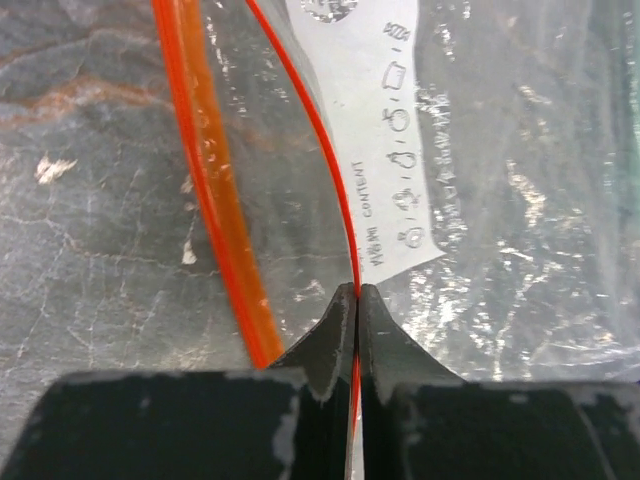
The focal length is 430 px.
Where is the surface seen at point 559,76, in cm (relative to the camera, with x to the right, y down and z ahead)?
(13.3, -9.1, 22.6)

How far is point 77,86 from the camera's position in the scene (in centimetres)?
13.6

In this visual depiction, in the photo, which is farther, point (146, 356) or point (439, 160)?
point (439, 160)

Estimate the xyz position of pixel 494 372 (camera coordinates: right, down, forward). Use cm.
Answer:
(10.2, 7.8, 24.3)

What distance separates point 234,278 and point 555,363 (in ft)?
0.737

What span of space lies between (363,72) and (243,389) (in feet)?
0.536

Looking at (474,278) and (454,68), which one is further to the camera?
(474,278)

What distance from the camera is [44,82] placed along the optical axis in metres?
0.133

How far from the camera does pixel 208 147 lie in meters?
0.155

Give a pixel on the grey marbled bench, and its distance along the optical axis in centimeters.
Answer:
(52, 201), 13.9 centimeters

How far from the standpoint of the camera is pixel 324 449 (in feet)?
0.166

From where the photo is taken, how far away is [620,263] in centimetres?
28.5

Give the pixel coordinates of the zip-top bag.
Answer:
(534, 201)

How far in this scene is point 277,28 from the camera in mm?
158

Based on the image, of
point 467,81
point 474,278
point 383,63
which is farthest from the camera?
point 474,278

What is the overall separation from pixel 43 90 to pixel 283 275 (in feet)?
0.318

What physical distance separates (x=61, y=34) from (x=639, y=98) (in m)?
0.313

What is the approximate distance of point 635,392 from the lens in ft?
0.101

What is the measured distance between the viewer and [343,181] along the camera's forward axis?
0.177m
